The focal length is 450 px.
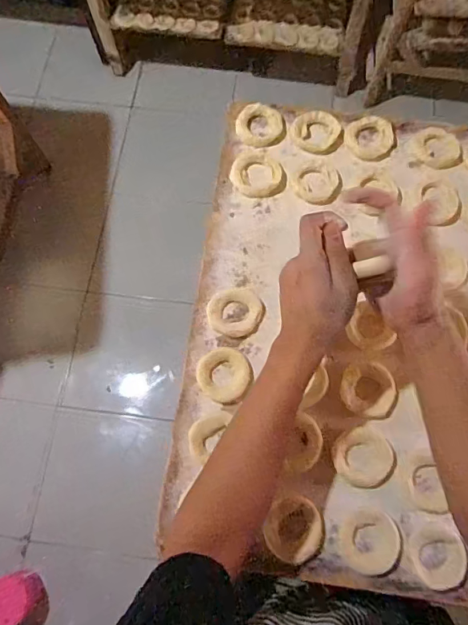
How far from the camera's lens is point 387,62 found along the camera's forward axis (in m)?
1.60

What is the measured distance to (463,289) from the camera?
582mm

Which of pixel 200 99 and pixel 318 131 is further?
pixel 200 99

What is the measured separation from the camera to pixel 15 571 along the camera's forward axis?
134.3 cm

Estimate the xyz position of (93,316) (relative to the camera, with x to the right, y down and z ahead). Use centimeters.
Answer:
(-49.5, 1.5, 159.7)

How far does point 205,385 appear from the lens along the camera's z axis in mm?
544

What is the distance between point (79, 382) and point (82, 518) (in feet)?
1.49

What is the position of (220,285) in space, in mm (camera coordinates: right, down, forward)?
(-18, -35, 582)

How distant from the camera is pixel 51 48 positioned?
6.155 ft

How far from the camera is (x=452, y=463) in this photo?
431mm

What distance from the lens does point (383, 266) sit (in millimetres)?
440

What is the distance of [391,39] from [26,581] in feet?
6.83

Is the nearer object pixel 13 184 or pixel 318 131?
pixel 318 131

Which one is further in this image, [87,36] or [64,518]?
[87,36]

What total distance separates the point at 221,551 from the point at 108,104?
190.3cm

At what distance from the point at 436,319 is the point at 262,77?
1.76m

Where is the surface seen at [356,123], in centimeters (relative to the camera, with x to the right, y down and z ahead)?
(17.6, -27.0, 64.7)

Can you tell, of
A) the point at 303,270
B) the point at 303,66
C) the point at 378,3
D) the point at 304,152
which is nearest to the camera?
the point at 303,270

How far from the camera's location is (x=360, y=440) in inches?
20.46

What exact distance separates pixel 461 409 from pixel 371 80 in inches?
63.25

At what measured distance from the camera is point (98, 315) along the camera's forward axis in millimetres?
1596

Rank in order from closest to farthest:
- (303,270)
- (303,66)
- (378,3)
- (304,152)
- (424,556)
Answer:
(303,270) < (424,556) < (304,152) < (378,3) < (303,66)

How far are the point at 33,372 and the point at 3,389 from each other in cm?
11.4
